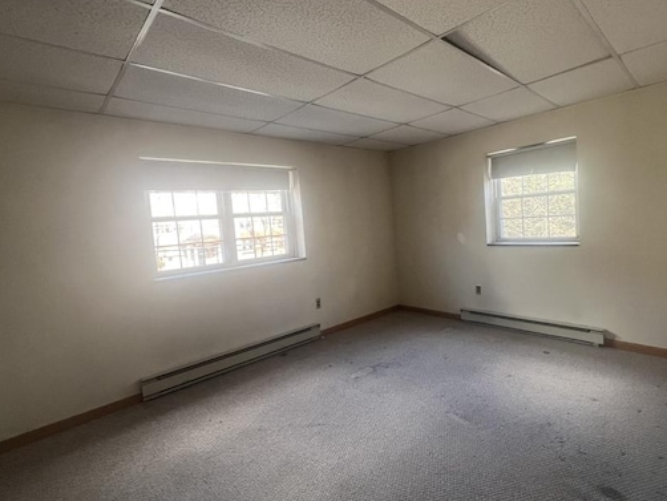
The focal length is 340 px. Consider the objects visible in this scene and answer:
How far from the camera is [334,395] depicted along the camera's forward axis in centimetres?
284

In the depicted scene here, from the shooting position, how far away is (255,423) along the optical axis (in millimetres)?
2565

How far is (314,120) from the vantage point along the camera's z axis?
3307mm

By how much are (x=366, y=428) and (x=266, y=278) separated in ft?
6.62

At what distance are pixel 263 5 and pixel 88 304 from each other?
2.57 m

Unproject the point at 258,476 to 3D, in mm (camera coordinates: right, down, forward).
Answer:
(-407, 1274, 2021)

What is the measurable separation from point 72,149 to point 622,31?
381cm

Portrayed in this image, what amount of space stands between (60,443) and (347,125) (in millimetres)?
3450

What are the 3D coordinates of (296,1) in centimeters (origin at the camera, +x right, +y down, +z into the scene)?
(-15, -112, 155)

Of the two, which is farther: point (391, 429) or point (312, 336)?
point (312, 336)

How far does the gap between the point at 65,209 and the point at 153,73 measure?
1.32 m

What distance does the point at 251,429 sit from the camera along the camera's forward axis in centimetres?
249

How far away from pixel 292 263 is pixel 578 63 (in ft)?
10.5

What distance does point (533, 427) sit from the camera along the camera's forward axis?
2122 millimetres

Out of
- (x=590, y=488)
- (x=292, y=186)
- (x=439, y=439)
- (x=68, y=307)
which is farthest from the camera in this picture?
(x=292, y=186)

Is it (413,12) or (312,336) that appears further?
(312,336)

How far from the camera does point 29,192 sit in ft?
8.79

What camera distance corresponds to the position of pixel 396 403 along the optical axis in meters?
2.61

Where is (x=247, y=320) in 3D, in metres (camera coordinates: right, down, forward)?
(-0.87, 0.74, 3.75)

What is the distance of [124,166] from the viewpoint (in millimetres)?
3046

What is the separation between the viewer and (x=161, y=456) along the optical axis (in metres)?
2.32

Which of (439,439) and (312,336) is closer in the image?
(439,439)

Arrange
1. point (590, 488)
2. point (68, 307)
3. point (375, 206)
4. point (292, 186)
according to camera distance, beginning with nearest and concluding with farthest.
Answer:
point (590, 488), point (68, 307), point (292, 186), point (375, 206)
